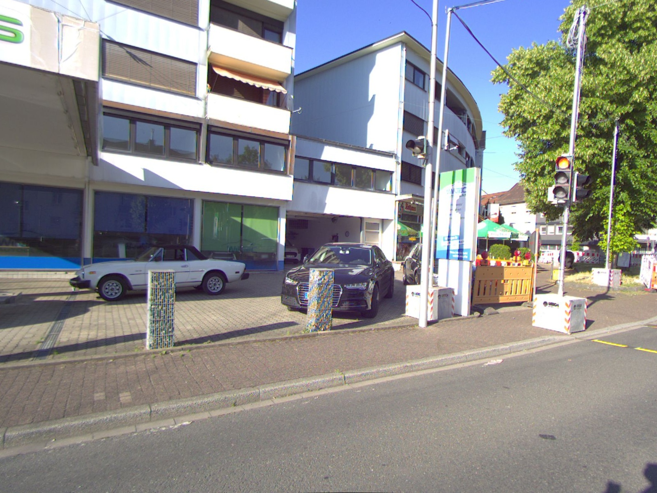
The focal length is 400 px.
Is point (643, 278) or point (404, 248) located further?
point (404, 248)

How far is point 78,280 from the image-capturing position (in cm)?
926

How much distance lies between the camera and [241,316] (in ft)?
25.2

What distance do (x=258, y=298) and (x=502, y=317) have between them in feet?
18.1

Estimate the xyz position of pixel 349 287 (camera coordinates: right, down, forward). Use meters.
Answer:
(0.40, 0.75, 7.58)

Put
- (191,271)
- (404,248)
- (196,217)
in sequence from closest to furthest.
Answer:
(191,271), (196,217), (404,248)

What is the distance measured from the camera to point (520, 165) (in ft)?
54.5

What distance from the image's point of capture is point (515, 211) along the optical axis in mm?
71681

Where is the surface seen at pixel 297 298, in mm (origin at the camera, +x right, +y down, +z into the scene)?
(-566, 915, 7472)

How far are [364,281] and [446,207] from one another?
258 cm

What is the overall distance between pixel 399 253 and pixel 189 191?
11418 mm

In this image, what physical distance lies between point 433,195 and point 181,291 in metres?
6.87

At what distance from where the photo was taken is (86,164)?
46.6ft

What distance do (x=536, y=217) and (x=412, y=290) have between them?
66843mm

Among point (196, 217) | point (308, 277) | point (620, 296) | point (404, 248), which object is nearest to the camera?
point (308, 277)

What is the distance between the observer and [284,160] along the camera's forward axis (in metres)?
17.7

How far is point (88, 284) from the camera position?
9.41m

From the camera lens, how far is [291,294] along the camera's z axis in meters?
7.77

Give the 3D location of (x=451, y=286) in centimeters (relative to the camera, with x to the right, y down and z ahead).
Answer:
(254, 79, 822)

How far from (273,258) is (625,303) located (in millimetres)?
13138

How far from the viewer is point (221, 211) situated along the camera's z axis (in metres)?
17.2

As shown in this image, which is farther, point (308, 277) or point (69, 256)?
point (69, 256)
